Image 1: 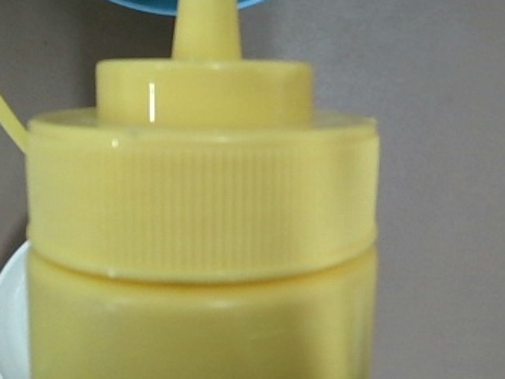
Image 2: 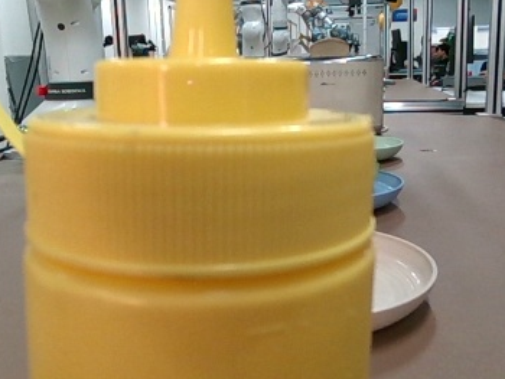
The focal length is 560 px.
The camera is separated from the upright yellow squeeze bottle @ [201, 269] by 7.7 cm.
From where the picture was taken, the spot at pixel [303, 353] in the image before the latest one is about 8.2 cm away.
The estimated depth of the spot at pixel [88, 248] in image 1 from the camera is 7.4 cm.
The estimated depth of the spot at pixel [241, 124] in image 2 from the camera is 8.0 cm.
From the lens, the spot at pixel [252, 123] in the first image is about 7.6 cm away.
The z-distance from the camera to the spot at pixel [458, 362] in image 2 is 31.8 cm.
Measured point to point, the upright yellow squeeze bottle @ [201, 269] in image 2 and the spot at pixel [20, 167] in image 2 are 104.1 cm apart.
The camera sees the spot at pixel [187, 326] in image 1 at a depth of 7.3 cm.
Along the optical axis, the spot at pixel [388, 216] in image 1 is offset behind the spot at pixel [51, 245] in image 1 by 27.1 cm.
